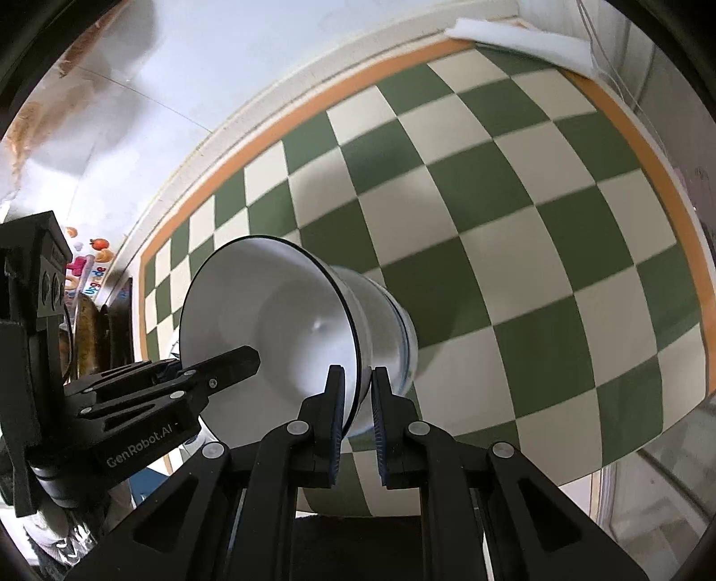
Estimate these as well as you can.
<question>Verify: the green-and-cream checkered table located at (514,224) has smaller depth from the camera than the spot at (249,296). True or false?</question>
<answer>False</answer>
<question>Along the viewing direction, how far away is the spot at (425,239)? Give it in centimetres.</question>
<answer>22.3</answer>
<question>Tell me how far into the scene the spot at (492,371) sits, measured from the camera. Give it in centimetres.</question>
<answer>18.8</answer>
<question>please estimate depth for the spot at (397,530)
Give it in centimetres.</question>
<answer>19.3</answer>
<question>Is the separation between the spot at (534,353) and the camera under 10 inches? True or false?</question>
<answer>True</answer>
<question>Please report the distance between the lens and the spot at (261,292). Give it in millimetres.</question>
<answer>150</answer>
